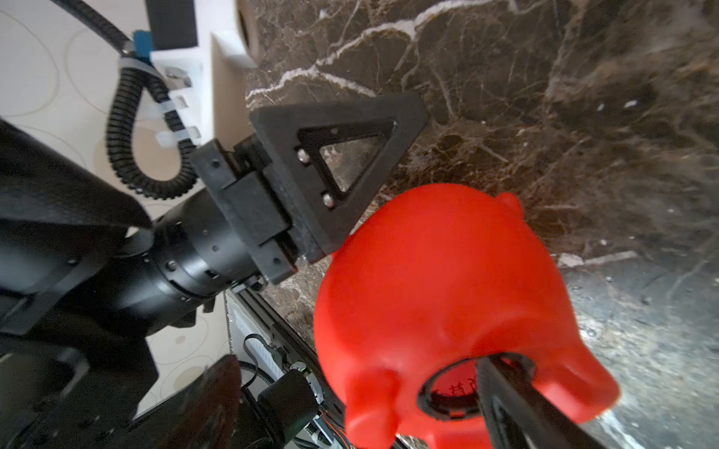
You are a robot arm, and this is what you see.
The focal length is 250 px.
Query: How far must the jaws travel forward to reach the level of the red plastic piggy bank @ (440, 279)?
Result: Close to 11 millimetres.
Query: Say whether the red plastic piggy bank @ (440, 279) is left of the gripper.
Result: no
Query: In the gripper's frame of reference, is the red plastic piggy bank @ (440, 279) up or down from the jaws' axis, and how much?
Result: That's 30 millimetres up, gripper frame.
